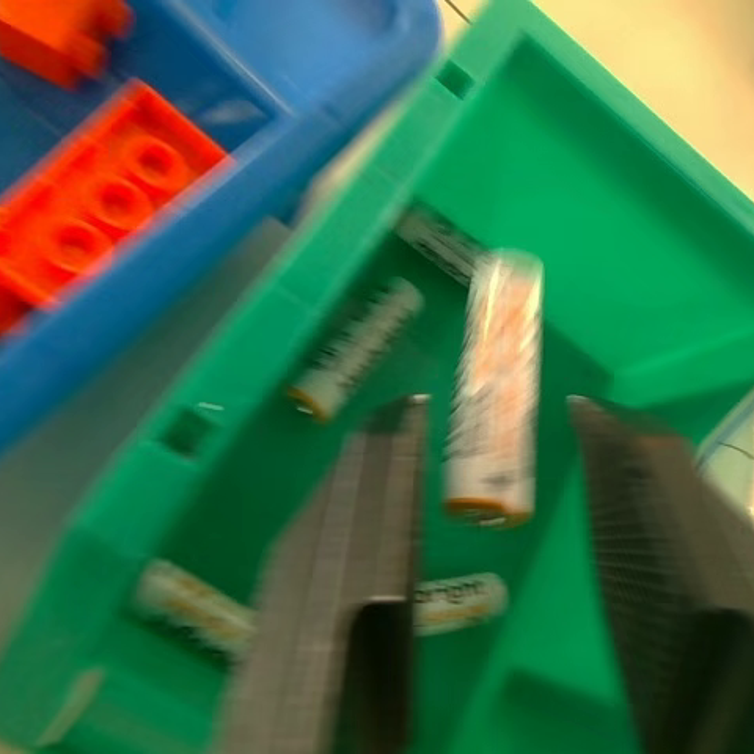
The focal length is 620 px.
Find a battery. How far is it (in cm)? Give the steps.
Location: (344, 362)
Edges: (303, 412), (410, 282)
Size in the image = √((410 − 303)² + (412 − 282)²) = 168 px
Real size ≈ 5.0 cm
Distance = focal length × real size / size in the image = 620 × 5.0 / 168 = 18.5 cm
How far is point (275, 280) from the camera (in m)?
0.10
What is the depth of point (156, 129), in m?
0.16
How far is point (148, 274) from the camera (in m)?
0.11
